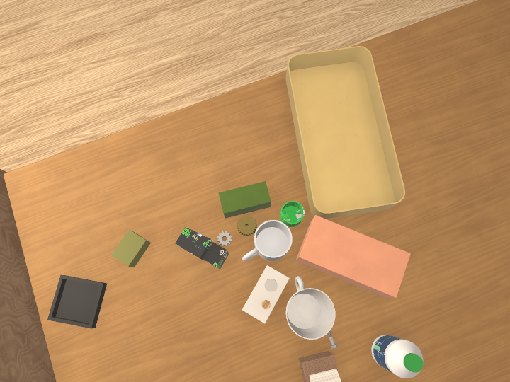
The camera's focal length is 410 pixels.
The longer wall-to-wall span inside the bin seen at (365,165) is 15.0 in.
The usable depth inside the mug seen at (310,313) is 4.6 in.
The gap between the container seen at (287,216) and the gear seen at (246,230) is 2.2 in.
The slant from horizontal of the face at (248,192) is 0 deg.
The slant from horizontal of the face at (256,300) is 0 deg.
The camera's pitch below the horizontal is 76 deg.
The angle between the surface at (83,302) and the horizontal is 0 deg.
